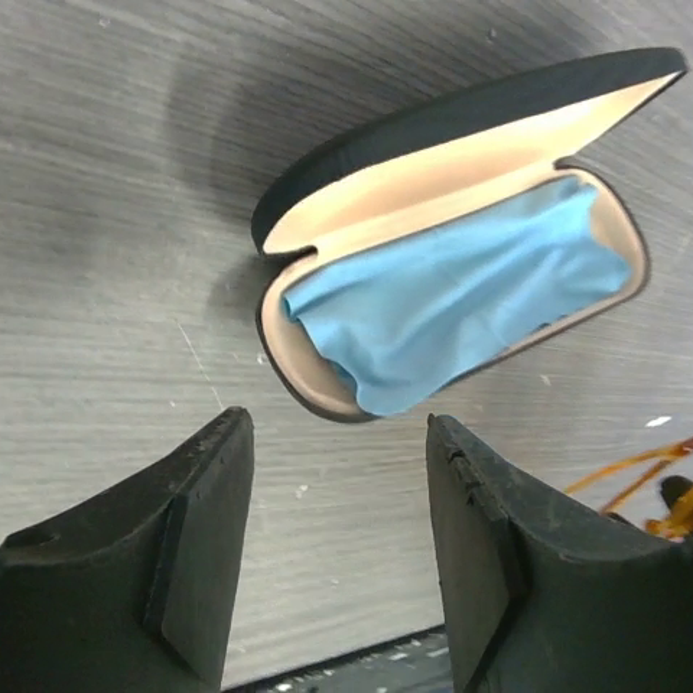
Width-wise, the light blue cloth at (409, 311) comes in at 5.0 cm.
